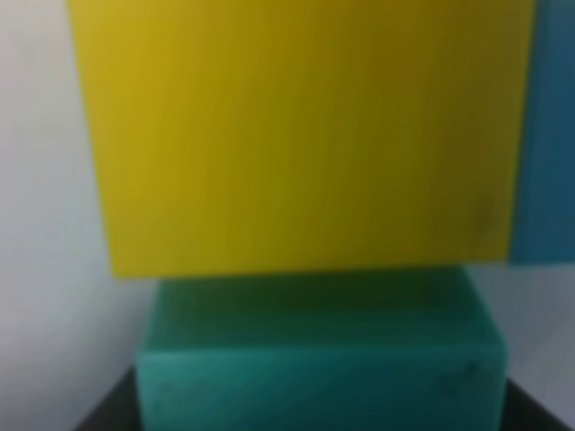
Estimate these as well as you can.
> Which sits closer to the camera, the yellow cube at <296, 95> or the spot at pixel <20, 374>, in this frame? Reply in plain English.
The yellow cube at <296, 95>, by the look of it.
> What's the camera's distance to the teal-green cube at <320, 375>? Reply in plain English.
The teal-green cube at <320, 375> sits about 8.2 centimeters away.
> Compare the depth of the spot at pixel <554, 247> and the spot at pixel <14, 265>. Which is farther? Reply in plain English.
That's the spot at pixel <14, 265>.
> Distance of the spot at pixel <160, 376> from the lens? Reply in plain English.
About 8.2 centimeters.
